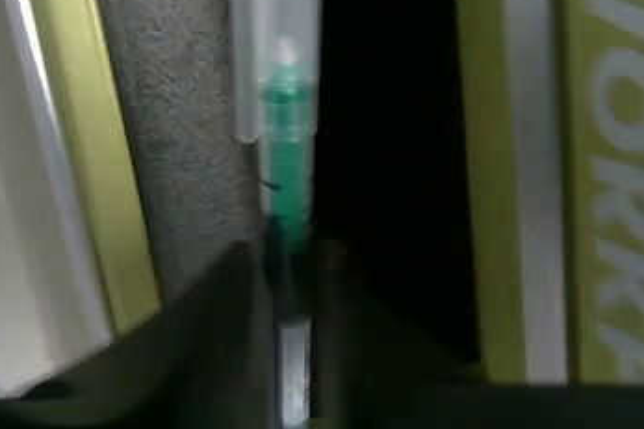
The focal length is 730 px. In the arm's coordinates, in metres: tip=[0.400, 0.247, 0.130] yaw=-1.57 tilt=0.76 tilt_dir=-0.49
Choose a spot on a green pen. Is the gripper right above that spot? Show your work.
Green pen: at (286, 117)
Spot straight below the gripper: (287, 257)
Offset right in the picture ≈ -0.003 m
Offset up in the picture ≈ 0.029 m
Picture right, in the arm's axes = (cos(yaw), sin(yaw)) = (cos(-1.57), sin(-1.57)) = (0.001, -1.000)
Picture up, in the arm's axes = (-sin(yaw), cos(yaw)) = (1.000, 0.001)
Move = offset right × picture right + offset up × picture up = -0.003 × (0.001, -1.000) + 0.029 × (1.000, 0.001) = (0.029, 0.003) m
Target = tip + move = (0.400, 0.247) + (0.029, 0.003) = (0.429, 0.250) m
Distance to move = √(0.029² + 0.003²) = 0.029 m
Lined up (within 0.02 m)? 0.029 ≥ 0.02, so no
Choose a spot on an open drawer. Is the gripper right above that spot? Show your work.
Open drawer: at (67, 54)
Spot straight below the gripper: (287, 257)
Offset right in the picture ≈ -0.037 m
Offset up in the picture ≈ 0.039 m
Picture right, in the arm's axes = (cos(yaw), sin(yaw)) = (cos(-1.57), sin(-1.57)) = (0.001, -1.000)
Picture up, in the arm's axes = (-sin(yaw), cos(yaw)) = (1.000, 0.001)
Move = offset right × picture right + offset up × picture up = -0.037 × (0.001, -1.000) + 0.039 × (1.000, 0.001) = (0.039, 0.037) m
Target = tip + move = (0.400, 0.247) + (0.039, 0.037) = (0.439, 0.284) m
Distance to move = √(0.039² + 0.037²) = 0.054 m
Lined up (within 0.02 m)? 0.054 ≥ 0.02, so no
